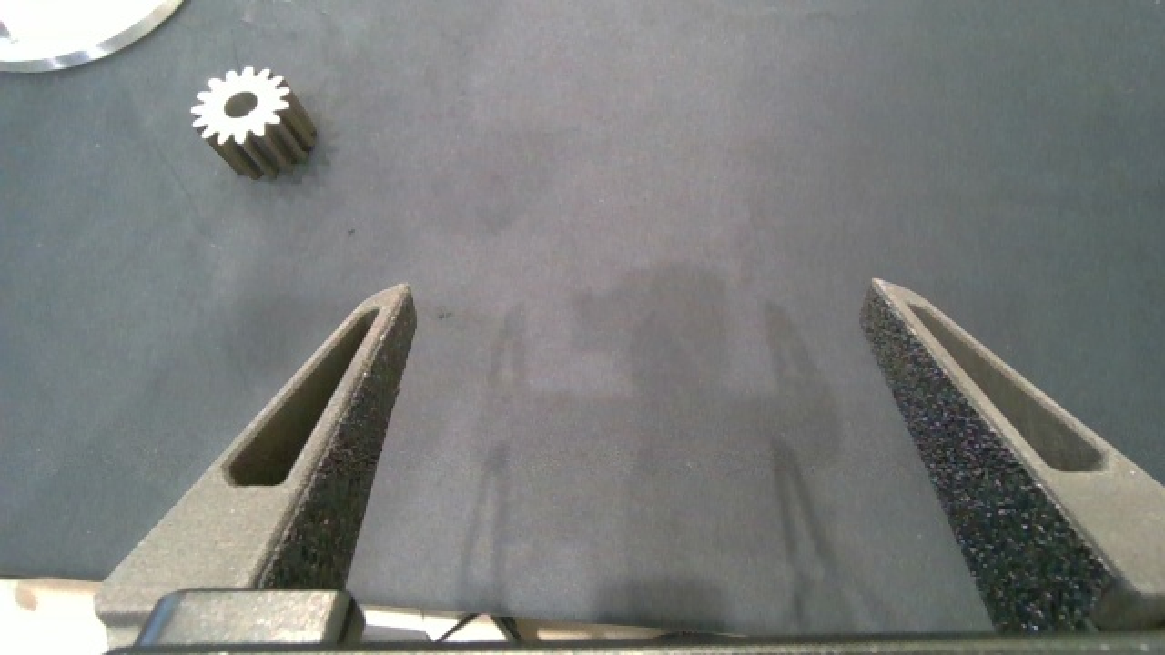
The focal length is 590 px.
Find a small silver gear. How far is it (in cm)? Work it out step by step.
Position in the image: (252, 124)
Edges: (221, 156), (288, 89)
Size in pixels = √((288 − 221)² + (156 − 89)²) = 95 px
Actual size ≈ 4.0 cm
Depth = focal length × actual size ÷ size in pixels = 590 × 4.0 ÷ 95 = 24.8 cm
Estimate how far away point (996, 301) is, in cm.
22.6
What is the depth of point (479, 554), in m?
0.199
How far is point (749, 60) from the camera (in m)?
0.278
